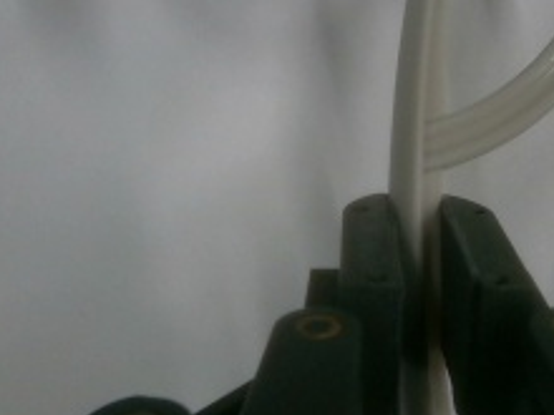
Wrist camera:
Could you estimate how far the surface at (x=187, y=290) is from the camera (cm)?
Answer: 13.8
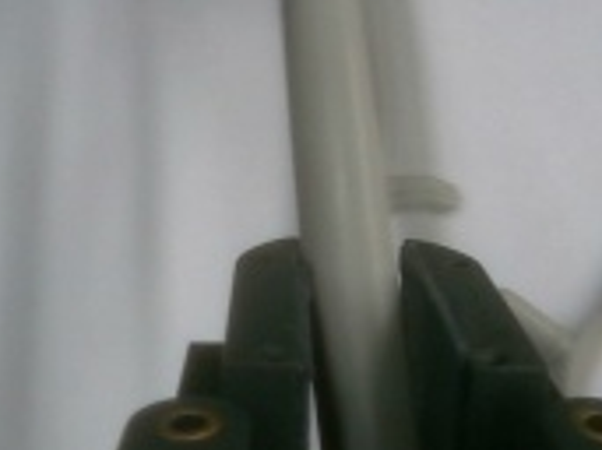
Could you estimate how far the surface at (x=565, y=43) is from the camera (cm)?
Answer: 32.5
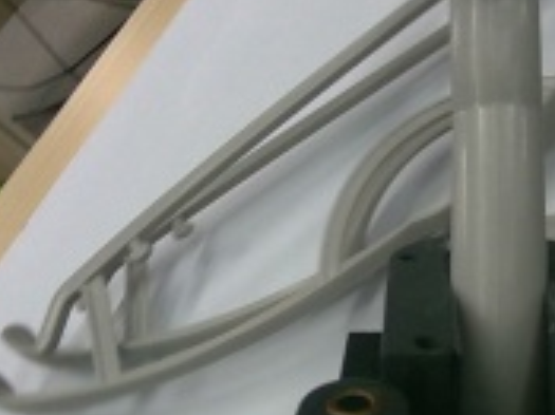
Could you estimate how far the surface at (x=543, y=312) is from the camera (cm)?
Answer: 8.7
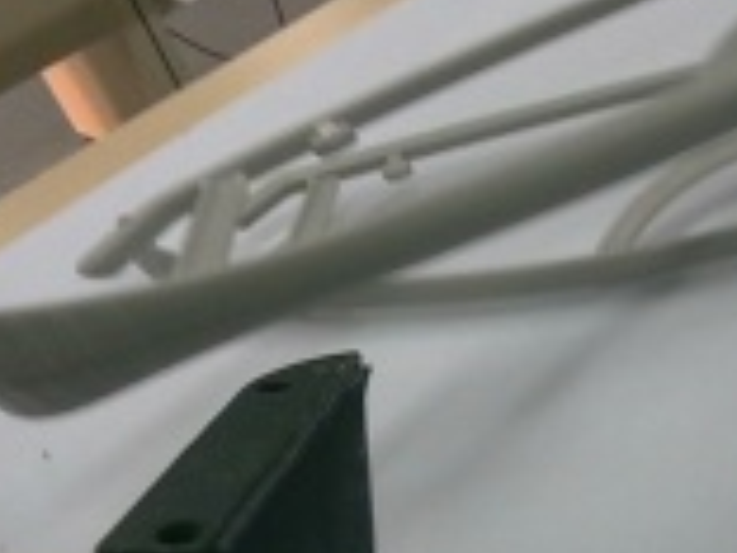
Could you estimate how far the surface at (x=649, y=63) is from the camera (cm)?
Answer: 38.7
